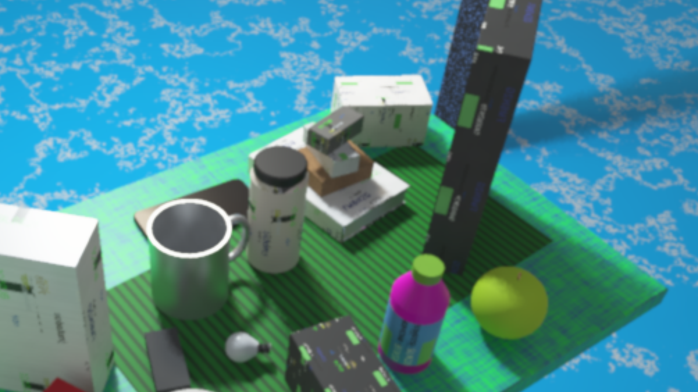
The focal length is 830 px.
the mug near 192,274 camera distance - 0.86 m
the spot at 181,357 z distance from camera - 0.85 m
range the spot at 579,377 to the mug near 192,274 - 1.51 m
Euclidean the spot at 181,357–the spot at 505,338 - 0.36 m
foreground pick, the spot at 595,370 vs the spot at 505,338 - the spot at 505,338
